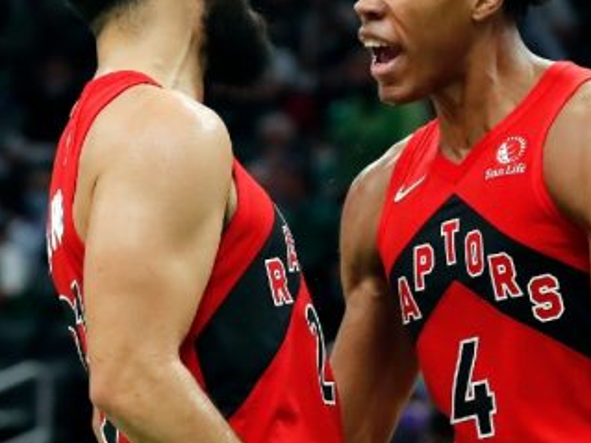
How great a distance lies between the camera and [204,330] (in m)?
4.13

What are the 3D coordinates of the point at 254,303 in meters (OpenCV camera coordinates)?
(-0.07, 0.15, 4.18)

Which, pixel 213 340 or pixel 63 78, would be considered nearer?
pixel 213 340

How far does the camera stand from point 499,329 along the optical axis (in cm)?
447

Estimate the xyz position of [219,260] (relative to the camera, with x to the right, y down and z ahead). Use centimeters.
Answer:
(-14, 7, 415)

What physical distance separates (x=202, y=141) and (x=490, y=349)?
0.82m

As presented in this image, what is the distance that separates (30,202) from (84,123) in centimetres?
1107

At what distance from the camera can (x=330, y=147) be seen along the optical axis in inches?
557

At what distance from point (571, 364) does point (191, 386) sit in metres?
0.86

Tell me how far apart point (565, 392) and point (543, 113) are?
0.55 meters

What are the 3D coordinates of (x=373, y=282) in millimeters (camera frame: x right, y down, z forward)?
(169, 133, 4922)

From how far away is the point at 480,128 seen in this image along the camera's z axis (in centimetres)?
463

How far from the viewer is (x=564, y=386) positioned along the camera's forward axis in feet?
14.5

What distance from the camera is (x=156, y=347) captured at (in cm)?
394

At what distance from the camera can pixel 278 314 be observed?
4214 mm

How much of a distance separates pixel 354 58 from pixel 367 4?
10.9 m

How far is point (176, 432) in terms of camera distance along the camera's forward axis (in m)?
3.93

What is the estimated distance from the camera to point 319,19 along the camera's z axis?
16.3 m

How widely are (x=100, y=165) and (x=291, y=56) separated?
12.2m

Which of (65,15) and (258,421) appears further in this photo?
(65,15)

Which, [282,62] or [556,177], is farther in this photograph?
[282,62]
